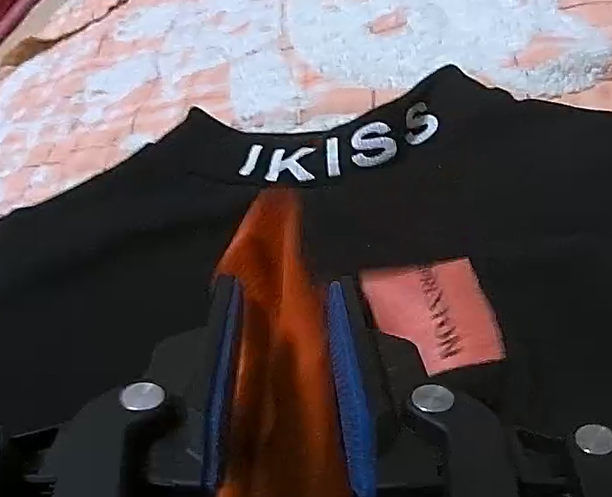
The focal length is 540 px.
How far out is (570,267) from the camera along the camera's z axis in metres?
0.17

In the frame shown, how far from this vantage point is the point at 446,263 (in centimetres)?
19.2

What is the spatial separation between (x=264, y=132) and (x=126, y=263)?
10.2cm

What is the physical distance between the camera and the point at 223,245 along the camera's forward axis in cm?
23.1

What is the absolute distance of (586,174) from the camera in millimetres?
189

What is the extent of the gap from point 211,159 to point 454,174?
11.6 cm

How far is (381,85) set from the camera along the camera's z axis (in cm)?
27.5

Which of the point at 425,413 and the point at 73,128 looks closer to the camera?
the point at 425,413

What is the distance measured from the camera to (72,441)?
0.07 meters

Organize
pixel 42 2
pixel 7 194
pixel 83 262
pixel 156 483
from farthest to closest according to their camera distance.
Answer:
pixel 42 2 > pixel 7 194 > pixel 83 262 > pixel 156 483

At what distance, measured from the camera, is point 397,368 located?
0.09 metres

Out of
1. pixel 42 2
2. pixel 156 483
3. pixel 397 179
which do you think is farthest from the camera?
pixel 42 2

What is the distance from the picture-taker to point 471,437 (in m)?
0.07

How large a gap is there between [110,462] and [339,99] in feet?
0.81

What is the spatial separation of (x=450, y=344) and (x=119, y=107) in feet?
0.92

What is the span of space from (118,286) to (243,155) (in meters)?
0.09

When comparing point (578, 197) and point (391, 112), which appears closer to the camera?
point (578, 197)

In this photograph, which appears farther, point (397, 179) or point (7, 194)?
point (7, 194)

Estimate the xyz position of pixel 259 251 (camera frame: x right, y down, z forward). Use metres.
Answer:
(-0.011, 0.001, 0.129)

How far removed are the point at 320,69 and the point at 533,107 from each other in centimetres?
13.3

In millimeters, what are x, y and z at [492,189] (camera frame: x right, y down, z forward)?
(73, -22, 203)

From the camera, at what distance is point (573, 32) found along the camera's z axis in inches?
9.77

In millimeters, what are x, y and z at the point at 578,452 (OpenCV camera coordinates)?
(38, 30, 66)
